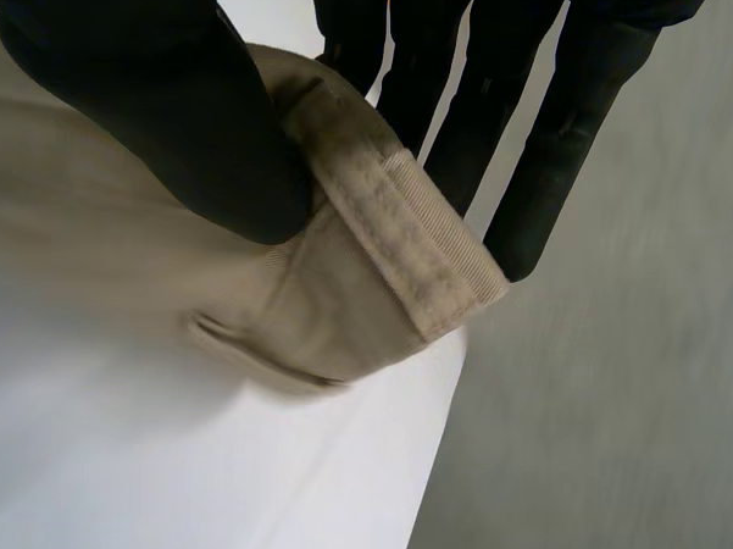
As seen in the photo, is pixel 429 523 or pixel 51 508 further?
pixel 429 523

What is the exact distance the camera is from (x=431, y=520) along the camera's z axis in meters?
0.844

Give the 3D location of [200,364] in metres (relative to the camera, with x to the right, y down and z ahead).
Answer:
(-0.087, 0.047, 0.251)

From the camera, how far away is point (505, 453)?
29.38 inches

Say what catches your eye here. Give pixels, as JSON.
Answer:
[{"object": "waistband", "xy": [400, 245]}]

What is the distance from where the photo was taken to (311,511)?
299 mm

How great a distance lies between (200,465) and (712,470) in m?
0.699

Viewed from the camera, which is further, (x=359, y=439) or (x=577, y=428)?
(x=577, y=428)

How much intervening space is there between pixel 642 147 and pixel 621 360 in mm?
276

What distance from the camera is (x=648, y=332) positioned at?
614mm

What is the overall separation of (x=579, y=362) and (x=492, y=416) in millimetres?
157

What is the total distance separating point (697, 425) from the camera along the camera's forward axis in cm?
63.2

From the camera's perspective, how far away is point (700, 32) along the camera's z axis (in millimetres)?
494

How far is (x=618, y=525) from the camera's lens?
2.363ft

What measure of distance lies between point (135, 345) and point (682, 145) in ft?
1.911

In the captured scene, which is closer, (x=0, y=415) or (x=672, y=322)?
(x=0, y=415)

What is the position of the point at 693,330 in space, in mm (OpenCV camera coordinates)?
(403, 68, 594)

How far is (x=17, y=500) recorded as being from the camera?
165 millimetres
